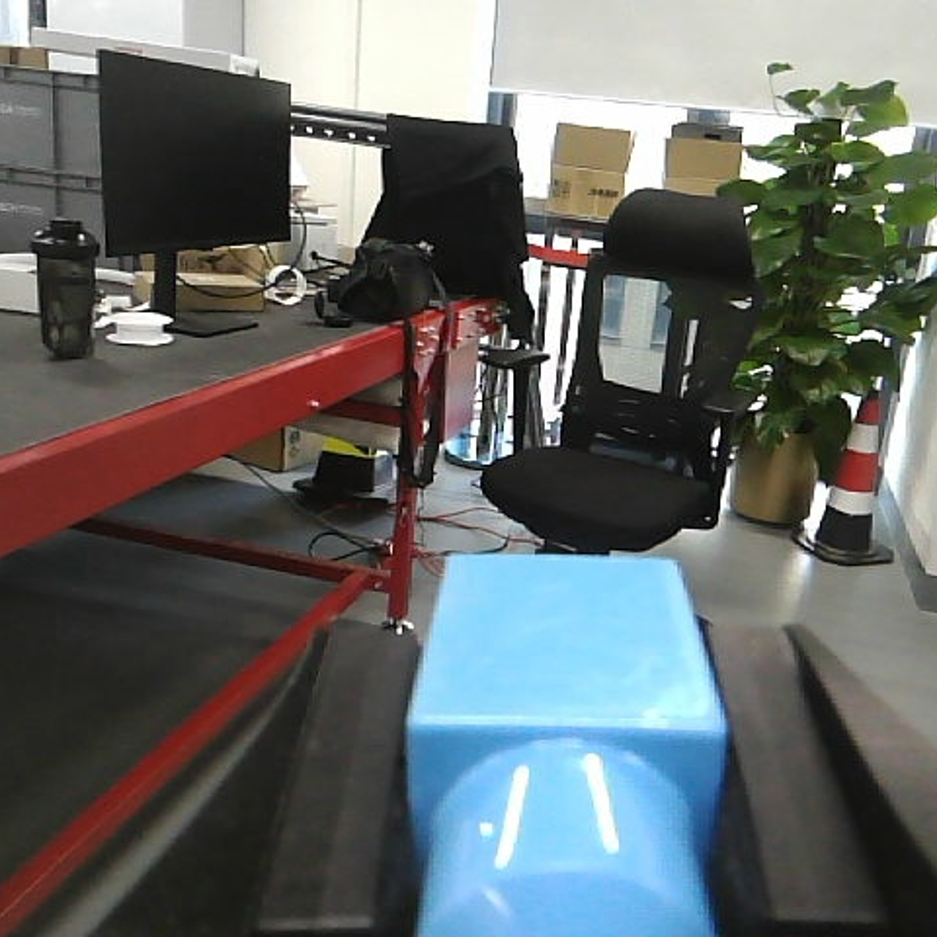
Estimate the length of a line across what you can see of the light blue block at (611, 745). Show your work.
Real span ≈ 2.8 cm
Opposite edges: (407, 745), (727, 745)
Span in pixels = 727 − 407 = 320 px
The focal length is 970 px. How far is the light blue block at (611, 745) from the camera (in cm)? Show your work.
Depth = focal length × real span / span in pixels = 970 × 2.8 / 320 = 8.5 cm
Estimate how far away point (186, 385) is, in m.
1.394
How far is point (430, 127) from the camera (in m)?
2.567
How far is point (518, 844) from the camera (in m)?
0.076
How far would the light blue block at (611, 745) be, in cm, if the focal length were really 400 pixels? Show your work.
Depth = focal length × real span / span in pixels = 400 × 2.8 / 320 = 3.5 cm
